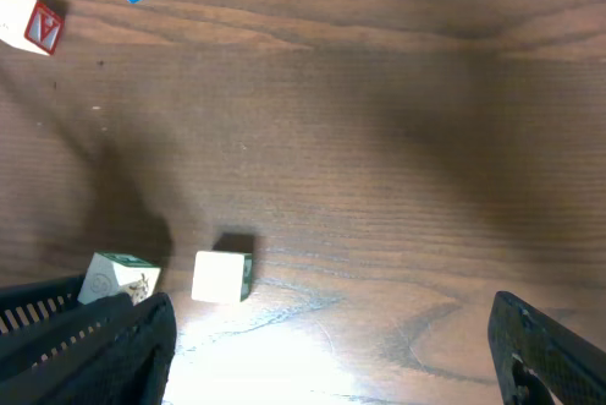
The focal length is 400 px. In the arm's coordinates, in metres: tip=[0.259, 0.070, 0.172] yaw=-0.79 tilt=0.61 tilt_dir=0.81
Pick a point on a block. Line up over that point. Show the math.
Block: at (21, 21)
Where the gripper would land: (331, 282)
Gap right in the image ≈ -0.217 m
Gap up in the image ≈ 0.176 m
Image right, in the arm's axes = (cos(yaw), sin(yaw)) = (cos(-0.79), sin(-0.79)) = (0.704, -0.710)
Image up, in the arm's axes = (-sin(yaw), cos(yaw)) = (0.710, 0.704)
Move = gap right * image right + gap up * image up = -0.217 * (0.704, -0.710) + 0.176 * (0.710, 0.704) = (-0.028, 0.278) m
New position = tip + move = (0.259, 0.070) + (-0.028, 0.278) = (0.231, 0.348) m
Distance to move = sqrt((-0.028)^2 + 0.278^2) = 0.279 m
Lined up before the move (within 0.02 m)? 0.279 >= 0.02, so no
